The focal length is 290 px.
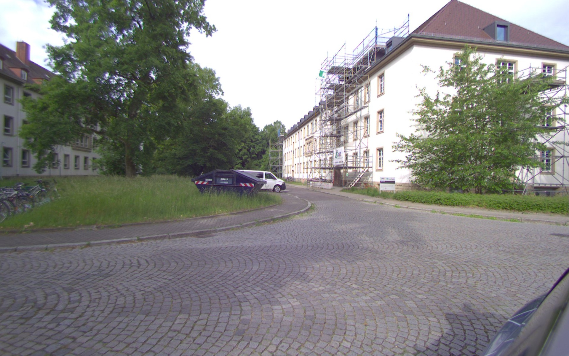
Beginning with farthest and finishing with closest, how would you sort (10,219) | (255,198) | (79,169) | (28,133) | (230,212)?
(79,169) > (28,133) > (255,198) > (230,212) > (10,219)

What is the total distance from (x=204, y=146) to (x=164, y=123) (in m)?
16.9

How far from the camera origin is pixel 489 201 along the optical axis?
48.1 feet

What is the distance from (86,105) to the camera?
25.3 meters

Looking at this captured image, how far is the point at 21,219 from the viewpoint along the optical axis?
26.5ft

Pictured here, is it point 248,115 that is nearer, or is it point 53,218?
point 53,218

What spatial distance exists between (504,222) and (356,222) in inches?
223

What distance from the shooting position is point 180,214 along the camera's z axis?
33.1 ft

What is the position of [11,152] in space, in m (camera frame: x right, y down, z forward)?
(-31.71, -2.44, 34.64)

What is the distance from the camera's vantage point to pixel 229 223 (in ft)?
31.0

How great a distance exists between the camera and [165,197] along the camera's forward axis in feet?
39.0

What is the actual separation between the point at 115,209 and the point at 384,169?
77.0 ft

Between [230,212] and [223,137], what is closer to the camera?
[230,212]

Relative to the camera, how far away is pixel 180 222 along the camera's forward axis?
9305 mm

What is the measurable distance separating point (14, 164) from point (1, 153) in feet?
8.01

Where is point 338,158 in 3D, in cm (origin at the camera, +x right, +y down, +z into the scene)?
(610, -162, 3088)

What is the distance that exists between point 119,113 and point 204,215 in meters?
26.6

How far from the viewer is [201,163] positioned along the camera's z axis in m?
40.2

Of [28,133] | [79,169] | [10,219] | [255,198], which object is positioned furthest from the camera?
[79,169]

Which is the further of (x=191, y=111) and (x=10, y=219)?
(x=191, y=111)

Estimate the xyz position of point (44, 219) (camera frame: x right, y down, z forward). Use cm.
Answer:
(-652, 119, 812)

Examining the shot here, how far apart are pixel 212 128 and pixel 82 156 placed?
26.4 m

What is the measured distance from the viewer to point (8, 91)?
3473cm
